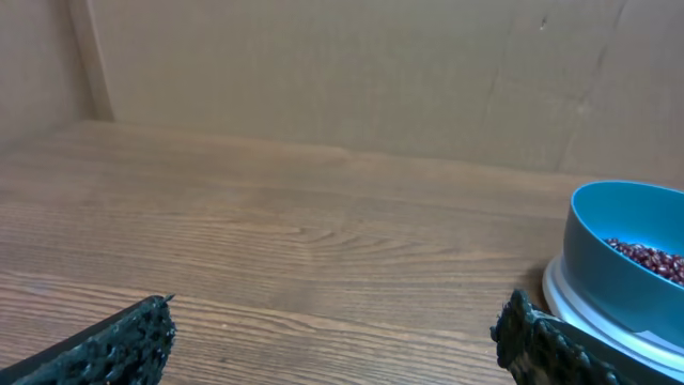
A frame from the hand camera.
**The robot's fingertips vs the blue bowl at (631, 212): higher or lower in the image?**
Lower.

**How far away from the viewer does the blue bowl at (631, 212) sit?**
33.7 centimetres.

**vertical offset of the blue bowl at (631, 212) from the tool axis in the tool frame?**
9.2 centimetres down.

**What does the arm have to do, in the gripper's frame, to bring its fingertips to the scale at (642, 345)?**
22.1 centimetres right, then 14.0 centimetres down, then 10.8 centimetres forward.

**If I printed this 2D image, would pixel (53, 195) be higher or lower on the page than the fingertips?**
Higher.

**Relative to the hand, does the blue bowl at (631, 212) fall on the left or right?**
Right.

